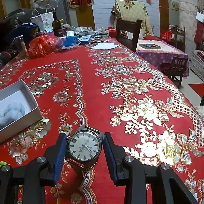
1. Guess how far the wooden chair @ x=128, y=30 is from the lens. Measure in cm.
Its depth is about 77.2 centimeters.
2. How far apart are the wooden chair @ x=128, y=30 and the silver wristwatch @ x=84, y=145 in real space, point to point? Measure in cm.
About 89.7 centimeters, straight-line.
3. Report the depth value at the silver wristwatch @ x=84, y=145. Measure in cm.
It's 10.7 centimeters away.
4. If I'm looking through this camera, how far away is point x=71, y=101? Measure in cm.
29.2 centimeters.
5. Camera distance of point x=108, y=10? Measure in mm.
It's about 2221 millimeters away.
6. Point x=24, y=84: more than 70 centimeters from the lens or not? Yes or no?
No
